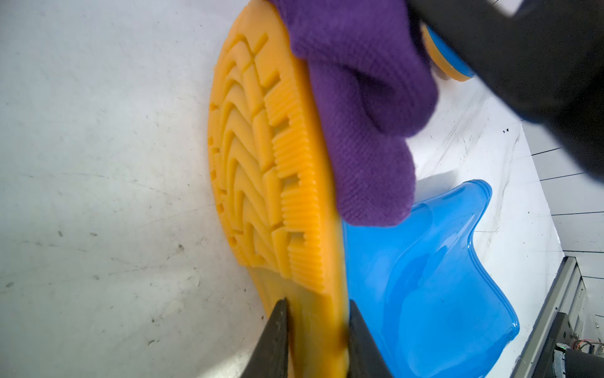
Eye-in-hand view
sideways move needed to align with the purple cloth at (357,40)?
1.2 cm right
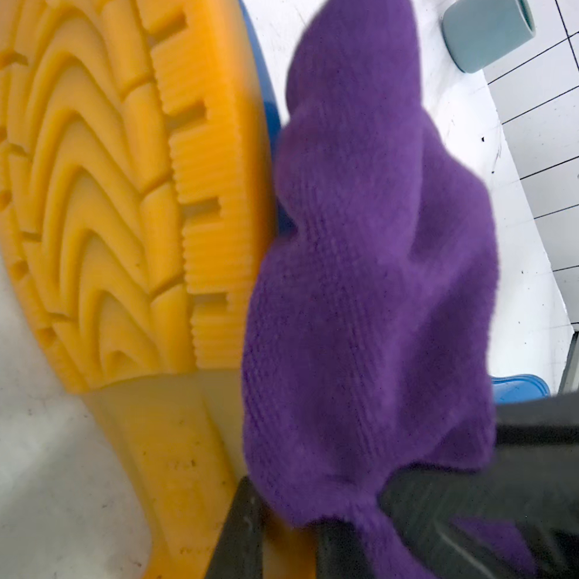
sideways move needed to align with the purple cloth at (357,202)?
1.3 cm right
